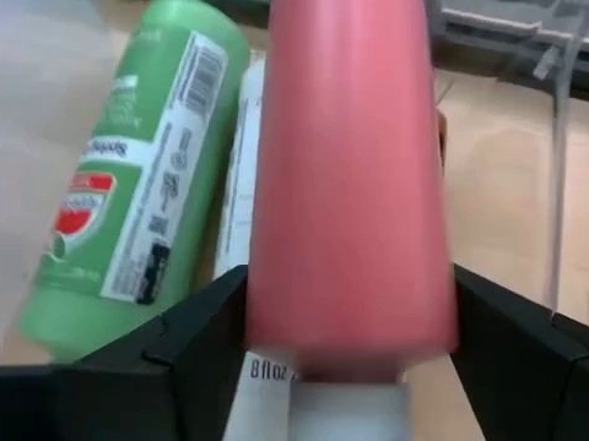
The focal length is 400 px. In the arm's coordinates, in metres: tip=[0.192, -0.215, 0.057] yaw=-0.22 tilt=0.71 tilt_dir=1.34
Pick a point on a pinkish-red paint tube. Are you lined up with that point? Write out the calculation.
Pinkish-red paint tube: pixel (351, 172)
Going straight down, the gripper lands at: (353, 286)
Error right in the image ≈ -0.003 m
Error up in the image ≈ 0.018 m
Image right, in the arm's axes = (cos(yaw), sin(yaw)) = (cos(-0.22), sin(-0.22)) = (0.976, -0.218)
Image up, in the arm's axes = (-sin(yaw), cos(yaw)) = (0.218, 0.976)
Move = error right * image right + error up * image up = -0.003 * (0.976, -0.218) + 0.018 * (0.218, 0.976) = (0.001, 0.018) m
Goal = tip + move = (0.192, -0.215) + (0.001, 0.018) = (0.193, -0.197) m
Length of the move = sqrt(0.001^2 + 0.018^2) = 0.018 m
Lined up (within 0.02 m)? 0.018 < 0.02, so yes
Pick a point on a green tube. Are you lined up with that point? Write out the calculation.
Green tube: pixel (127, 196)
Going straight down, the gripper lands at: (353, 286)
Error right in the image ≈ -0.072 m
Error up in the image ≈ 0.031 m
Image right, in the arm's axes = (cos(yaw), sin(yaw)) = (cos(-0.22), sin(-0.22)) = (0.976, -0.218)
Image up, in the arm's axes = (-sin(yaw), cos(yaw)) = (0.218, 0.976)
Move = error right * image right + error up * image up = -0.072 * (0.976, -0.218) + 0.031 * (0.218, 0.976) = (-0.064, 0.046) m
Goal = tip + move = (0.192, -0.215) + (-0.064, 0.046) = (0.128, -0.169) m
Length of the move = sqrt((-0.064)^2 + 0.046^2) = 0.079 m
Lined up (within 0.02 m)? 0.079 >= 0.02, so no
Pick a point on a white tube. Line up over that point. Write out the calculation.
White tube: pixel (246, 147)
Going straight down, the gripper lands at: (353, 286)
Error right in the image ≈ -0.034 m
Error up in the image ≈ 0.052 m
Image right, in the arm's axes = (cos(yaw), sin(yaw)) = (cos(-0.22), sin(-0.22)) = (0.976, -0.218)
Image up, in the arm's axes = (-sin(yaw), cos(yaw)) = (0.218, 0.976)
Move = error right * image right + error up * image up = -0.034 * (0.976, -0.218) + 0.052 * (0.218, 0.976) = (-0.022, 0.058) m
Goal = tip + move = (0.192, -0.215) + (-0.022, 0.058) = (0.170, -0.157) m
Length of the move = sqrt((-0.022)^2 + 0.058^2) = 0.062 m
Lined up to begin with (within 0.02 m)? 0.062 >= 0.02, so no
